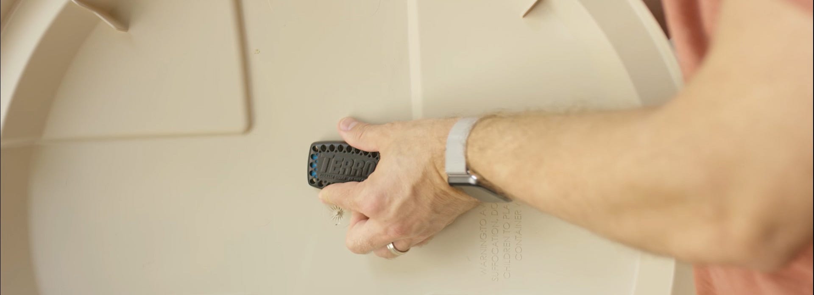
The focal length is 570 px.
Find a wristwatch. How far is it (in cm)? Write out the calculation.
Position in the image: (461, 167)
Edges: (452, 126), (483, 201)
Size in the image = √((483 - 452)² + (201 - 126)²) = 81 px
Physical size ≈ 6.4 cm
Depth = focal length × physical size / size in the image = 570 × 6.4 / 81 = 45.0 cm
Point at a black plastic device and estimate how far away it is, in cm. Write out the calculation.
Position in the image: (338, 163)
Edges: (308, 165), (377, 161)
Size in the image = √((377 - 308)² + (165 - 161)²) = 69 px
Physical size ≈ 6.7 cm
Depth = focal length × physical size / size in the image = 570 × 6.7 / 69 = 55.3 cm
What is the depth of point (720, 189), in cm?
31.0
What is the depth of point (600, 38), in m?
0.503
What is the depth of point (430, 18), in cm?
52.8
